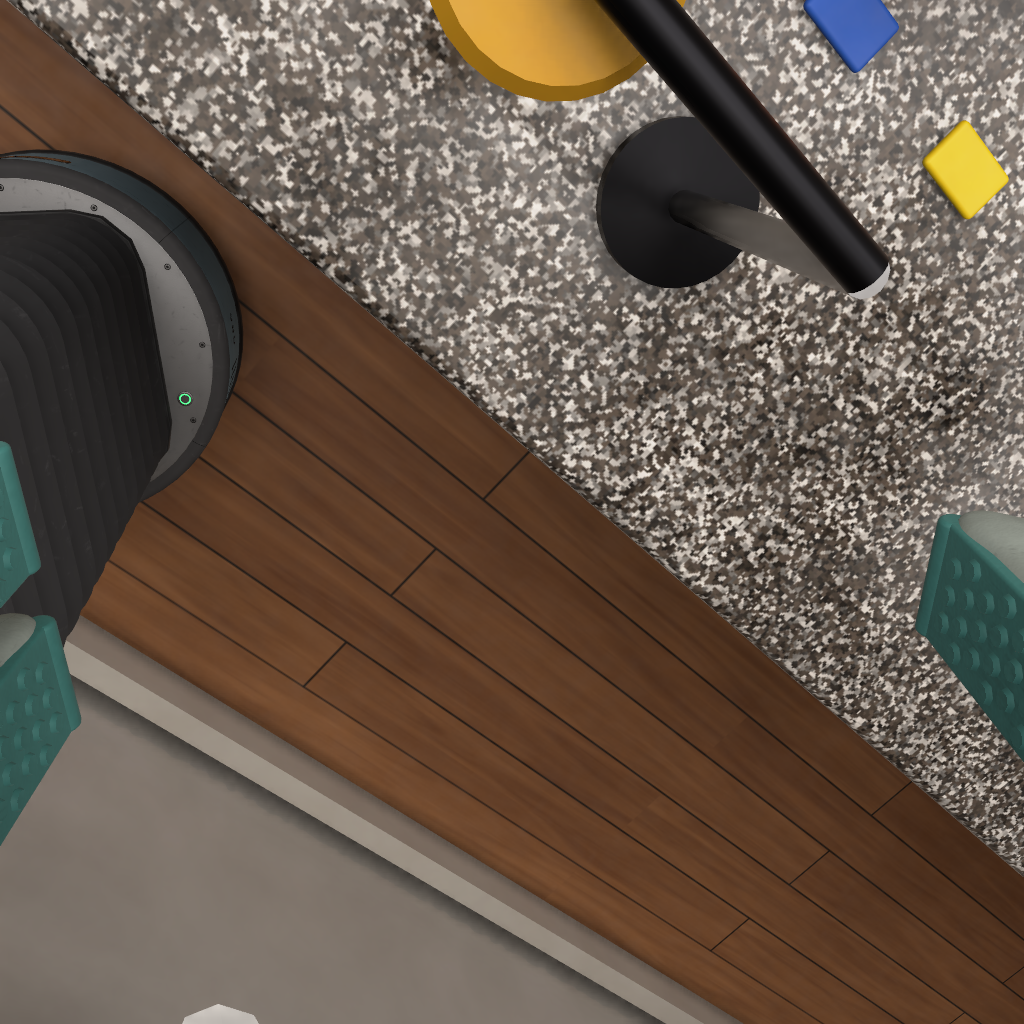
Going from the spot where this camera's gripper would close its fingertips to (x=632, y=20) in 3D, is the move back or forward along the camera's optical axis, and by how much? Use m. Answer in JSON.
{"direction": "forward", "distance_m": 0.221}

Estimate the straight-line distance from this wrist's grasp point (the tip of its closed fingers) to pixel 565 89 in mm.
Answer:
322

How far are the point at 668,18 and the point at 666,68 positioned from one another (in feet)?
0.057

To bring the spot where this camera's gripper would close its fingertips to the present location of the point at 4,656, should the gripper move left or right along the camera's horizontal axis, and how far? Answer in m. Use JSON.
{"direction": "left", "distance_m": 0.062}

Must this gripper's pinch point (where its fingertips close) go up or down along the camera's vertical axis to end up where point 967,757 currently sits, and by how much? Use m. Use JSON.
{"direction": "down", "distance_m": 0.226}

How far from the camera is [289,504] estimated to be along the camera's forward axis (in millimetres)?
1716

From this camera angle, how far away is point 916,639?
85.0cm

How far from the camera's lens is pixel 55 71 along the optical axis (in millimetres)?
1392

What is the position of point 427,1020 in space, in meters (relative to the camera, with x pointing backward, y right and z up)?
(-1.743, -0.154, -0.926)

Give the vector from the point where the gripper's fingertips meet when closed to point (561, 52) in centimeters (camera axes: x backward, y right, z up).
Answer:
(-25.3, 2.3, 19.4)

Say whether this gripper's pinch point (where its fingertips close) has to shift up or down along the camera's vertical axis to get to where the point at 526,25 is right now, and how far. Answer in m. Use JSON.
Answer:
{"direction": "up", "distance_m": 0.202}

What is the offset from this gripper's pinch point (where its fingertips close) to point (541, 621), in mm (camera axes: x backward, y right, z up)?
(-1761, 61, -207)

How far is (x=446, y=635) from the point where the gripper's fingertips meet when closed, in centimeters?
176.1

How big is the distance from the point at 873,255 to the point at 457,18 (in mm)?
196

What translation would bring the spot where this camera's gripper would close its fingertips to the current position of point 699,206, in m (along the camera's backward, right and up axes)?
(-0.458, 0.118, 0.198)

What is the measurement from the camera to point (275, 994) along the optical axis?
1528 millimetres

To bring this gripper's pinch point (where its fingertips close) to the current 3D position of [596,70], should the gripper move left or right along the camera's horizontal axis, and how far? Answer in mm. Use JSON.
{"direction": "right", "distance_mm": 37}

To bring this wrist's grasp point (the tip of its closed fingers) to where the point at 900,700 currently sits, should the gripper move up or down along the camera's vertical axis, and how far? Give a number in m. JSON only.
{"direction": "down", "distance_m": 0.163}

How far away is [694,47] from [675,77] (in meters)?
0.012

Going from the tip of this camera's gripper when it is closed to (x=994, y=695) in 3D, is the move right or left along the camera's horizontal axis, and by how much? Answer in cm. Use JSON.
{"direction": "right", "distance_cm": 6.2}
